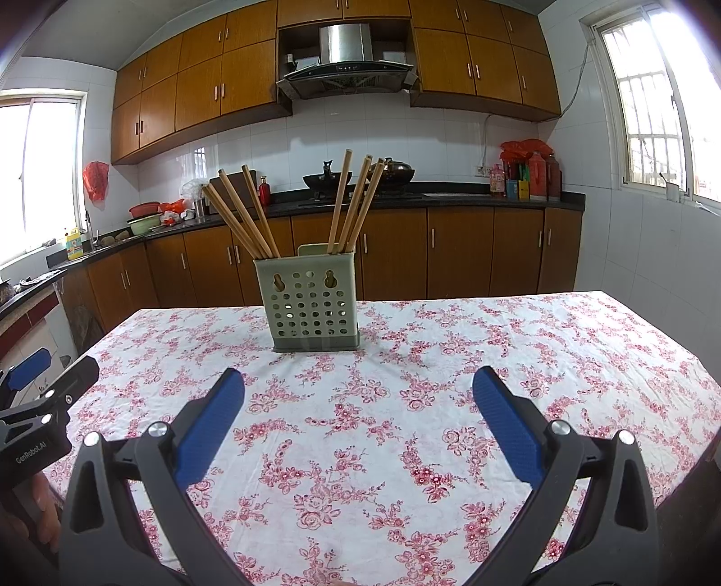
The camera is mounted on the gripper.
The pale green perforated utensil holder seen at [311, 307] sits 36 cm from the camera.
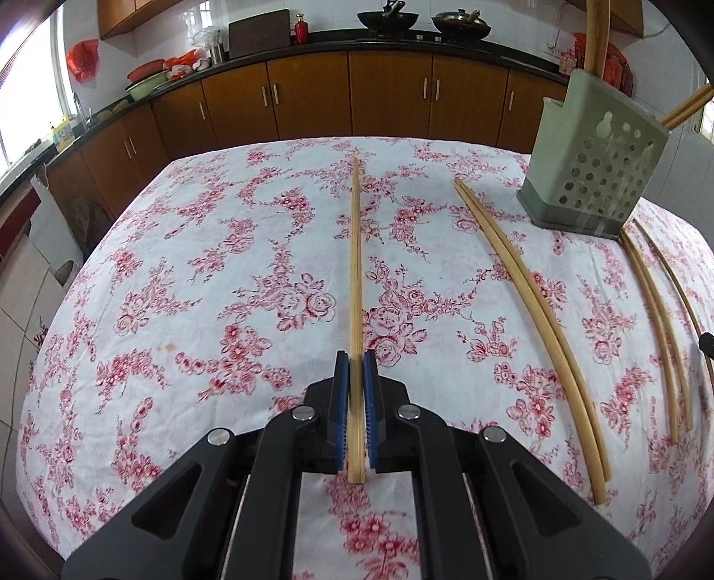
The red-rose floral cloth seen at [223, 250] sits 18 cm from the camera.
